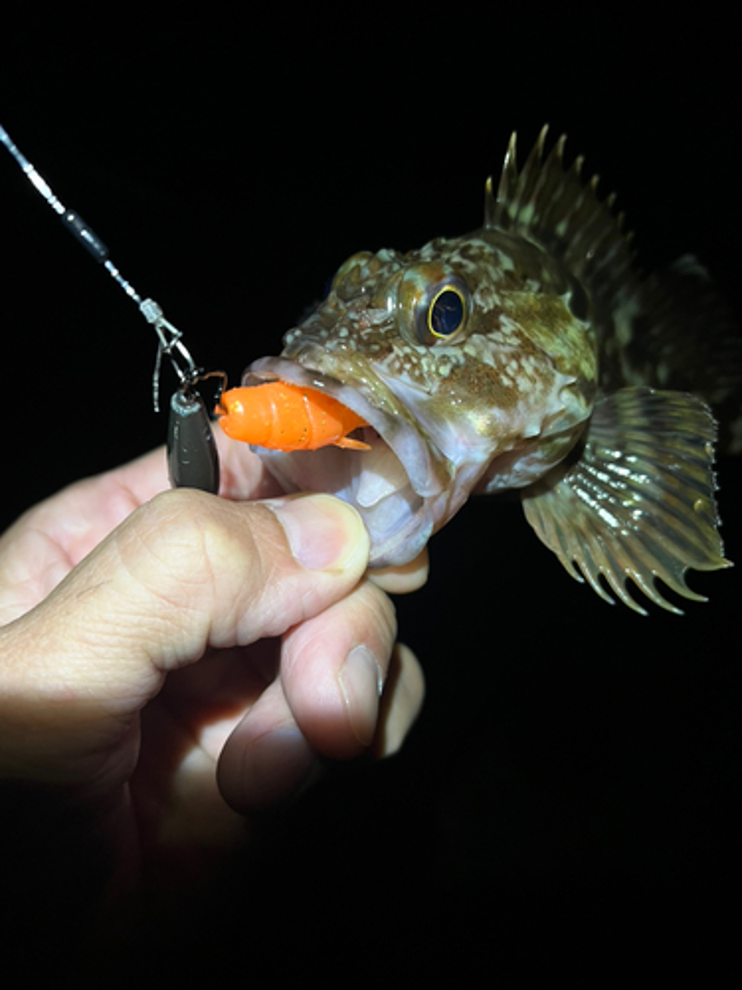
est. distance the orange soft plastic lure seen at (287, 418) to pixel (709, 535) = 12.1 cm
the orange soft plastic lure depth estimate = 14.9 cm
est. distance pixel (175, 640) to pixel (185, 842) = 10.7 cm
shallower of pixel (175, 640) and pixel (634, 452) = Pixel (175, 640)
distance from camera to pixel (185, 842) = 22.2 cm
